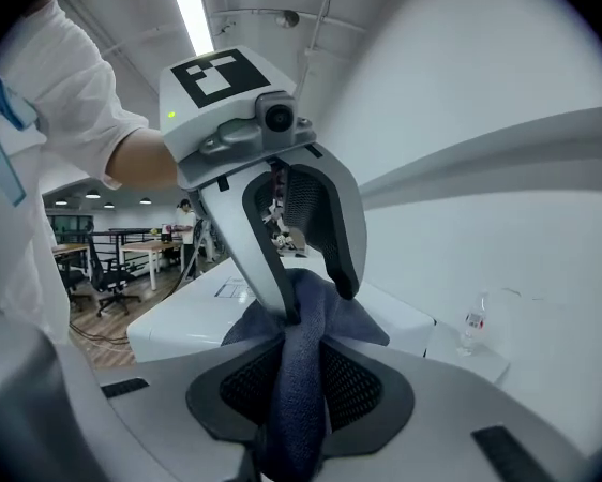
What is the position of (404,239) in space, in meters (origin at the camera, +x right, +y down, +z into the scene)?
(0.611, -0.017, 0.862)

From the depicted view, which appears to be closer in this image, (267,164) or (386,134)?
(267,164)

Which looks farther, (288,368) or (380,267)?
(380,267)

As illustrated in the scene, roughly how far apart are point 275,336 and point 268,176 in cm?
10.3

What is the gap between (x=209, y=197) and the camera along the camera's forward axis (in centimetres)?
8.8

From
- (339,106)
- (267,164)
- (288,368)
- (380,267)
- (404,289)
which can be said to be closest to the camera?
(288,368)

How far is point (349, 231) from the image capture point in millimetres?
96

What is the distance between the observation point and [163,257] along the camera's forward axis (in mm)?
3273

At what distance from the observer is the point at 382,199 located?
3.576ft

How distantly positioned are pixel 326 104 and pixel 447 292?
2.81 metres

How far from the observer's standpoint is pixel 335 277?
98mm

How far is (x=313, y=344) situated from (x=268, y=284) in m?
0.05

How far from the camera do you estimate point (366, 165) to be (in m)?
1.06

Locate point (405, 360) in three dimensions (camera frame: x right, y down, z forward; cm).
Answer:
(5.0, 5.5, 5.6)

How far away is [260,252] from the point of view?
8.6 cm

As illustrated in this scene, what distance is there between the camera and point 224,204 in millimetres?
90

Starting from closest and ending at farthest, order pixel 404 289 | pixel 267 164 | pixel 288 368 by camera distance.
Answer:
1. pixel 288 368
2. pixel 267 164
3. pixel 404 289

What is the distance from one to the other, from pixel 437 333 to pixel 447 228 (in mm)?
458

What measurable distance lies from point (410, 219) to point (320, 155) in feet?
3.07

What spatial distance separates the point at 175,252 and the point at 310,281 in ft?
14.99

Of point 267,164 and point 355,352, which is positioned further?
point 267,164

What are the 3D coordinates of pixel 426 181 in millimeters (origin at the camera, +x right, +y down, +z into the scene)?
(656, -324, 703)

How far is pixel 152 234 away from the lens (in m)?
3.04
